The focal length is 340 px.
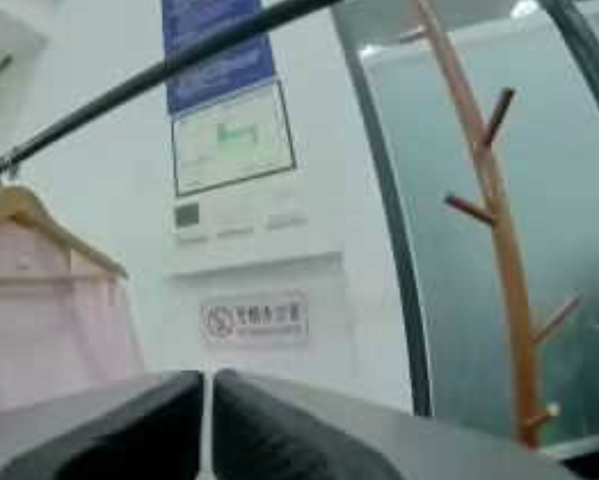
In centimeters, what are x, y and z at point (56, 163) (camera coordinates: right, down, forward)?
(-78.5, -24.3, 92.3)

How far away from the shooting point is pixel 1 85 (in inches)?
43.73

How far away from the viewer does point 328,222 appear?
0.677 m

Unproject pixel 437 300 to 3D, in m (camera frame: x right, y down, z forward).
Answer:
(0.375, 0.164, 0.950)

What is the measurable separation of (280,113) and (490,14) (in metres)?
0.874

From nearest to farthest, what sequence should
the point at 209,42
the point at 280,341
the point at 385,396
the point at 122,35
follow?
the point at 209,42
the point at 385,396
the point at 280,341
the point at 122,35

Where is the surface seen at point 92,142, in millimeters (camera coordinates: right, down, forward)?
(-607, -287, 875)

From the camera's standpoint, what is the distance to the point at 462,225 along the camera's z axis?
0.946 metres

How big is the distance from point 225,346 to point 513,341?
1.780ft

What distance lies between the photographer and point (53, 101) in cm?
96.0

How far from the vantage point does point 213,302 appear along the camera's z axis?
29.79 inches

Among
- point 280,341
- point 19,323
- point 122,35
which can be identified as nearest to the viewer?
point 19,323

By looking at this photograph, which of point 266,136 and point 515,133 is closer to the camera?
point 266,136

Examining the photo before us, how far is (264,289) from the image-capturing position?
2.390 ft

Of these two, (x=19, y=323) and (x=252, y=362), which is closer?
(x=19, y=323)

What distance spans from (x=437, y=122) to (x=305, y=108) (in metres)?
0.480

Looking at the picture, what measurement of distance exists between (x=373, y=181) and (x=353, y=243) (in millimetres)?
122

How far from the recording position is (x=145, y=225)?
0.795 meters

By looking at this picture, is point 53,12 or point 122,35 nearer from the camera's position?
point 122,35

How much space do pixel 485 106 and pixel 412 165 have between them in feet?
0.915

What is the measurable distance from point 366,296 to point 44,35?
4.914 ft

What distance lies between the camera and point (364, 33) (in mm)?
1081

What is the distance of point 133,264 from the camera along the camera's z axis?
80.1cm
